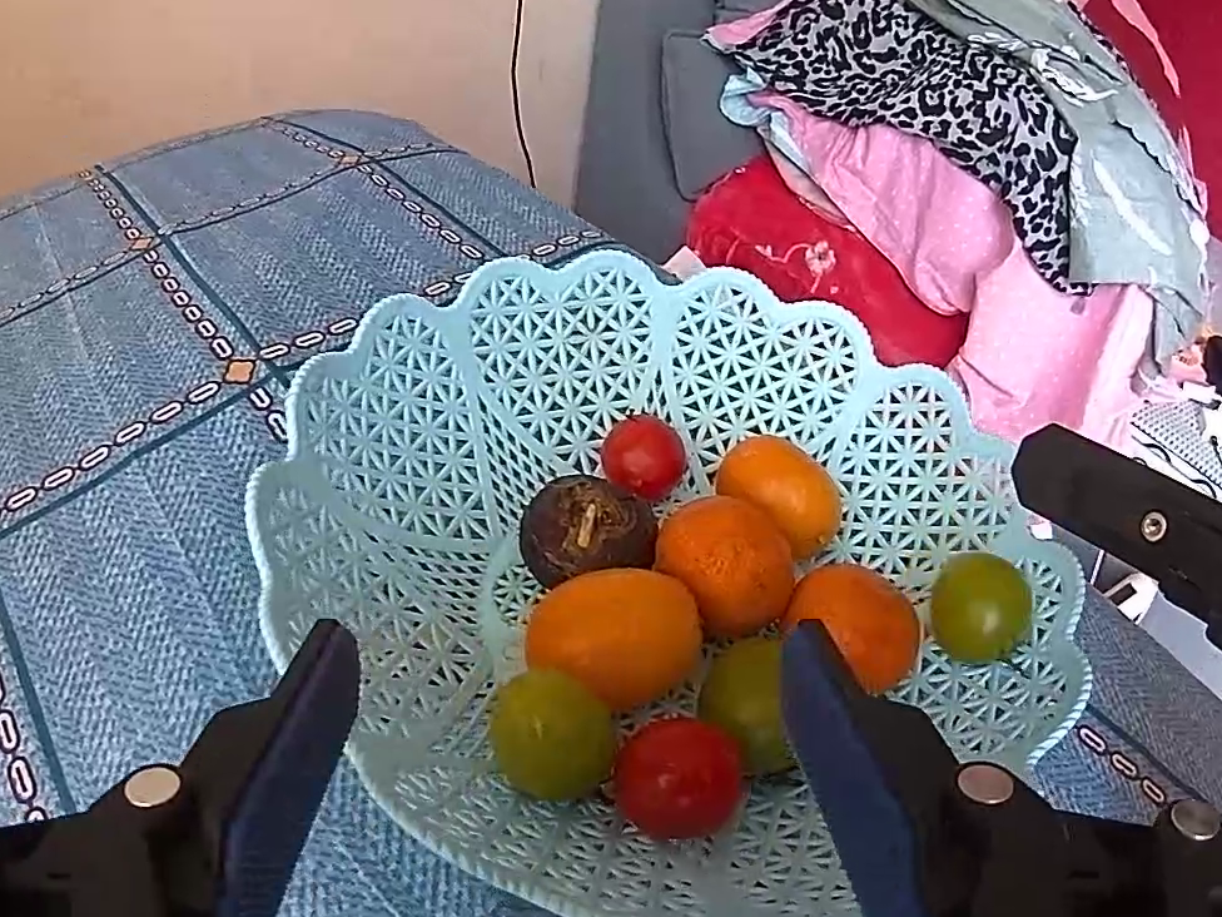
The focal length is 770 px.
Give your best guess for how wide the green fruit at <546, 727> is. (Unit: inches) 1.1
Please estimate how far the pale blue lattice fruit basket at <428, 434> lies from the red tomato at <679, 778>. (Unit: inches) 5.0
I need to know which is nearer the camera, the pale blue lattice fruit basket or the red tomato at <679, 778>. red tomato
